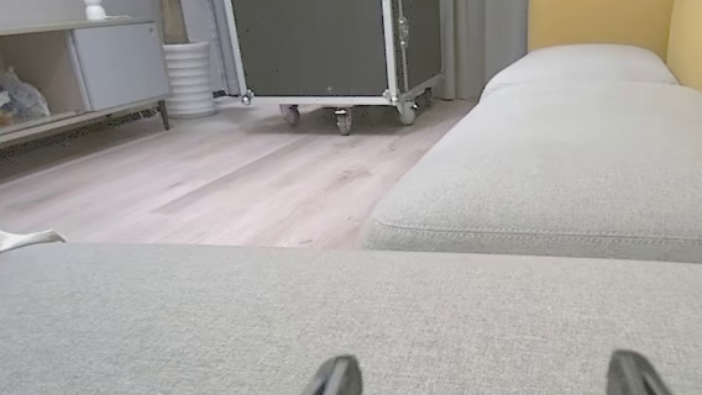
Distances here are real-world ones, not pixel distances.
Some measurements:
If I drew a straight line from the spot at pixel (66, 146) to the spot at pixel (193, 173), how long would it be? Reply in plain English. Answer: Around 3.0 feet.
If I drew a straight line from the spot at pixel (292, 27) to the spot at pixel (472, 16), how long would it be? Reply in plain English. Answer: Around 4.3 feet.
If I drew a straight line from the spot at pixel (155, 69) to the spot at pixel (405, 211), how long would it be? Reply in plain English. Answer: Around 9.0 feet.
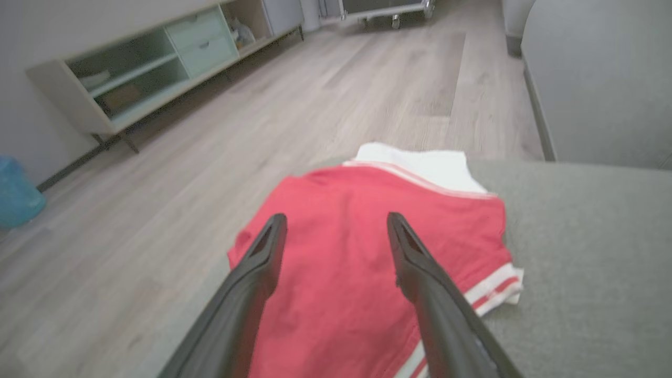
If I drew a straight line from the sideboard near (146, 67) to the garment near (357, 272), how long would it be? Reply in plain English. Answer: Around 5.7 feet.
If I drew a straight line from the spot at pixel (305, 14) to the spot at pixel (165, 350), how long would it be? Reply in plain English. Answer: Around 10.3 feet.
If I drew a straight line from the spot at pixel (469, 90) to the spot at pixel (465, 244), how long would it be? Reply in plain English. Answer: Around 4.0 feet.
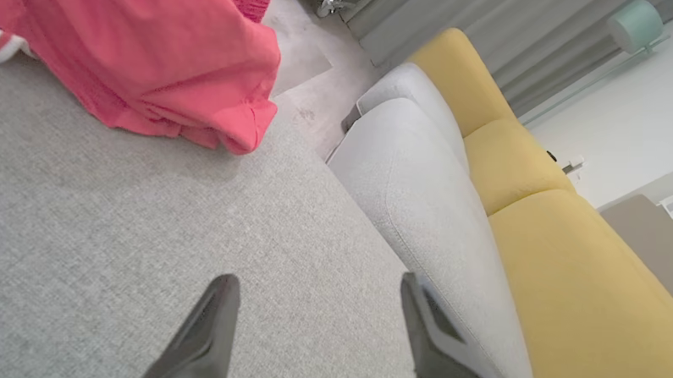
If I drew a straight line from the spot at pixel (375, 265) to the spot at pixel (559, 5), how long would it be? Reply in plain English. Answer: Around 12.1 feet.
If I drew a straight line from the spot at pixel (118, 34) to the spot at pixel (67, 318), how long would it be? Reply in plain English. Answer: Around 0.4 feet.
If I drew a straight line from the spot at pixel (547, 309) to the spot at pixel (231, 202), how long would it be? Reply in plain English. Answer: Around 3.5 feet.
